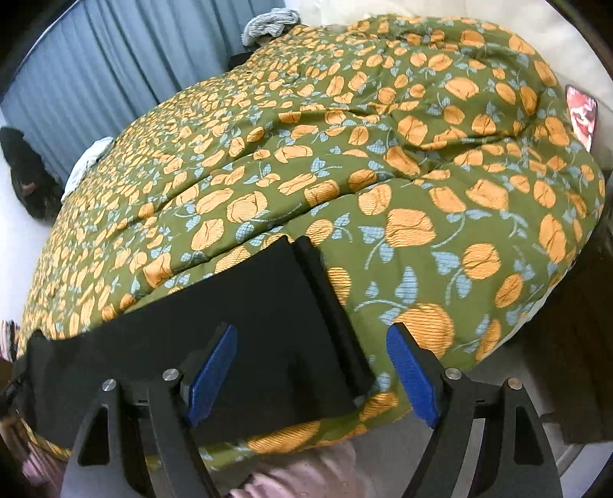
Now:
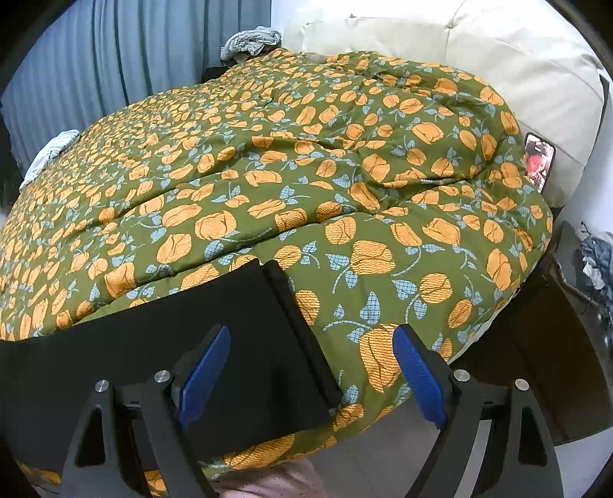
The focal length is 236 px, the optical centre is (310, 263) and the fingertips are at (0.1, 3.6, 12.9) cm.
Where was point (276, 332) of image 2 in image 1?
[303, 313]
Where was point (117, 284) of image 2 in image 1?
[155, 274]
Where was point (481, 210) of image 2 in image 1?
[529, 170]
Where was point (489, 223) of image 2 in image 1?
[539, 185]
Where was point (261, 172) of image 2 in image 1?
[291, 147]
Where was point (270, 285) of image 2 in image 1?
[300, 263]
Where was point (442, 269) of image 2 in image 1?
[488, 238]
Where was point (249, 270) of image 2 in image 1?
[278, 248]
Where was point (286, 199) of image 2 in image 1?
[317, 171]
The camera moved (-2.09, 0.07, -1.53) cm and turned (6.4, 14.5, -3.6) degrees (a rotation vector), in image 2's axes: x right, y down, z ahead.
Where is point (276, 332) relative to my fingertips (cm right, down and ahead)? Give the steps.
In image 1: (303, 313)
Lens distortion: small
Corrected for the turn = (303, 313) rotated by (-6.4, -14.5, 3.6) degrees = (236, 342)
Shift in x = 236 - 276 = -40 px
Pixels from centre = 236 - 310 = -74 px
Depth = (focal length · move right - pixels from centre · move ahead) / shift = (236 · (-2.09) - (-74) · (-1.53)) / (-40) = (-493.24 - 113.22) / (-40) = -606.46 / (-40) = 15.2 cm
Right of the camera ≈ -2.3 cm
Down from the camera ≈ 4.6 cm
Offset = (right, down, depth) - fingertips = (-2.3, 4.6, 15.2) - (0.1, 3.6, 12.9) = (-2.4, 1.0, 2.3) cm
Would closing now pinch that exact spot? no
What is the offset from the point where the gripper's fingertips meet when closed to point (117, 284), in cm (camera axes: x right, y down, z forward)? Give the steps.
In image 1: (155, 274)
Lens distortion: too large to triangulate
Depth by eye ≈ 18.3 cm
Right of the camera ≈ -20.0 cm
Down from the camera ≈ 2.1 cm
Offset = (right, down, depth) - fingertips = (-20.0, 2.1, 18.3) - (0.1, 3.6, 12.9) = (-20.1, -1.5, 5.4) cm
Would closing now pinch that exact spot? no
